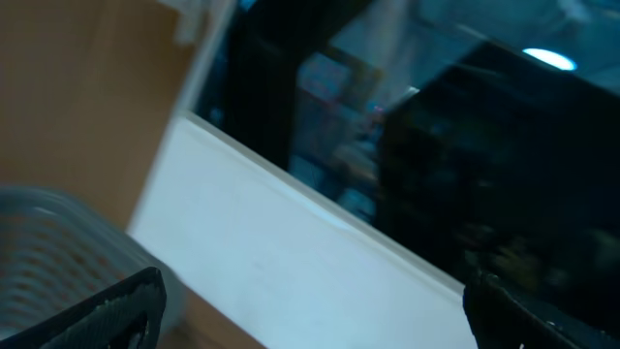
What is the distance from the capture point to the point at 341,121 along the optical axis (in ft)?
2.135

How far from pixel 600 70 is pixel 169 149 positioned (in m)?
0.859

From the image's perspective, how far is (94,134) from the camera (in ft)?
1.838

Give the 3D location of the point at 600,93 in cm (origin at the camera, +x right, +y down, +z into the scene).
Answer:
(48.1, -13.5, 52.0)

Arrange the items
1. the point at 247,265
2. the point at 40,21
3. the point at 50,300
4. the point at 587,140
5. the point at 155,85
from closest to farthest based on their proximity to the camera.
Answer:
the point at 40,21, the point at 50,300, the point at 587,140, the point at 155,85, the point at 247,265

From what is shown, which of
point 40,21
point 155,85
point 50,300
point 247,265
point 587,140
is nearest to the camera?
point 40,21

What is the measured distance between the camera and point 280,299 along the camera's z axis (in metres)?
0.705

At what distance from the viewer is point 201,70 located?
708mm

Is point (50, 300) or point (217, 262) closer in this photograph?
point (50, 300)

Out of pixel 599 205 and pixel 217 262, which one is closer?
pixel 599 205

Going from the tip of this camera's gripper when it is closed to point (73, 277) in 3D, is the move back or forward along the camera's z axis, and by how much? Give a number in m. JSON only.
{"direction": "forward", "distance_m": 0.352}

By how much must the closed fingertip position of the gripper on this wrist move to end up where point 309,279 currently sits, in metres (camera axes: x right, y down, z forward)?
(-0.005, 0.193, 0.583)

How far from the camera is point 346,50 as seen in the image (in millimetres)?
629

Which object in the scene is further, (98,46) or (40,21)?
(98,46)

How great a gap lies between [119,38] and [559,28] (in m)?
0.729

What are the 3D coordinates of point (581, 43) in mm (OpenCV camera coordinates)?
(448, -218, 518)

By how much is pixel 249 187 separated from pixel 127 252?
0.309 meters

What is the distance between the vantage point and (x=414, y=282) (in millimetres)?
613

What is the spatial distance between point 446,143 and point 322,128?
0.247m

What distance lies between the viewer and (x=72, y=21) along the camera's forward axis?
433 millimetres

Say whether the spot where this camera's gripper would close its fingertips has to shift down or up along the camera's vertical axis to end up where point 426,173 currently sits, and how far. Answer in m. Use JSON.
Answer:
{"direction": "up", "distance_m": 0.037}

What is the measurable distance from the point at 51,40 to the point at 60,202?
22.3cm

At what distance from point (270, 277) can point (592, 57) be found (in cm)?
72.6

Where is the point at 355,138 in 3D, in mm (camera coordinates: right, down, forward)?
(88, -75, 647)

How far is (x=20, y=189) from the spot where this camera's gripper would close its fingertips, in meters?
0.514

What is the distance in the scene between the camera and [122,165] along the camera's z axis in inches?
25.99

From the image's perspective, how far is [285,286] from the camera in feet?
2.288
